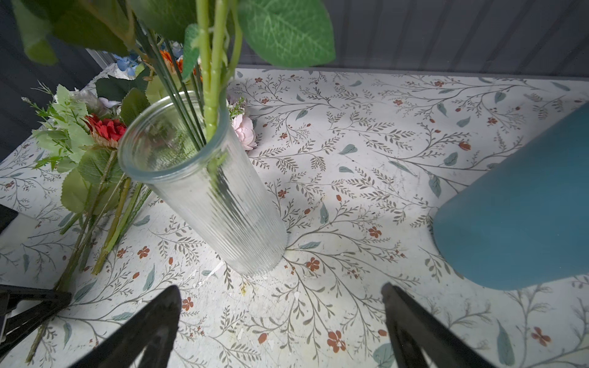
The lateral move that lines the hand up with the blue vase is 0.175 metres right.
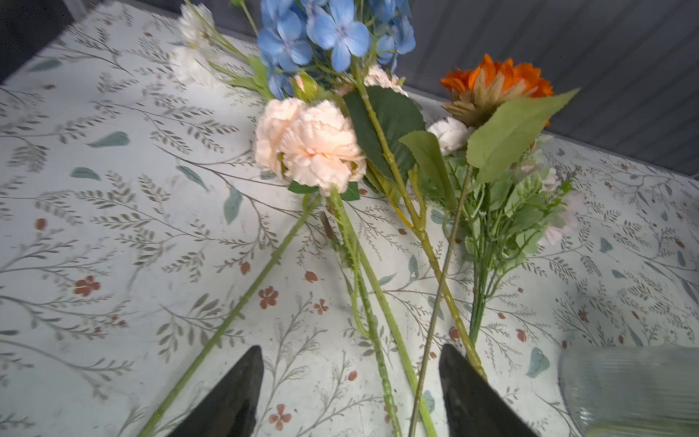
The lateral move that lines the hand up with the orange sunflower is 0.117 metres right.
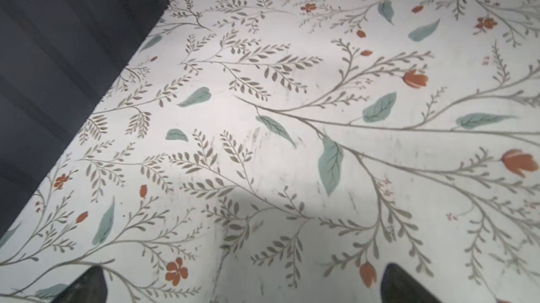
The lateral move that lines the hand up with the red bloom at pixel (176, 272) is 0.039 metres left.
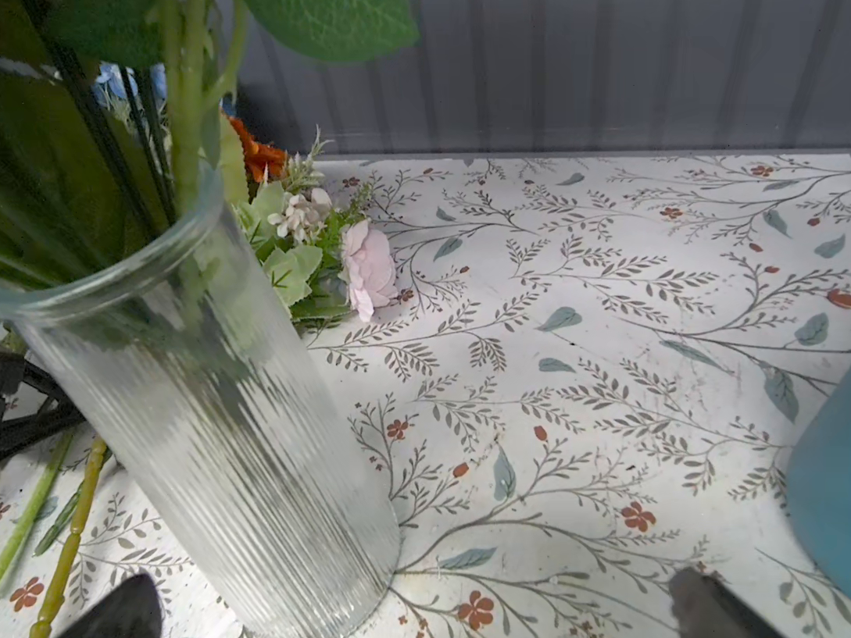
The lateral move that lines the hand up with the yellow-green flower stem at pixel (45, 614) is 0.195 metres left.
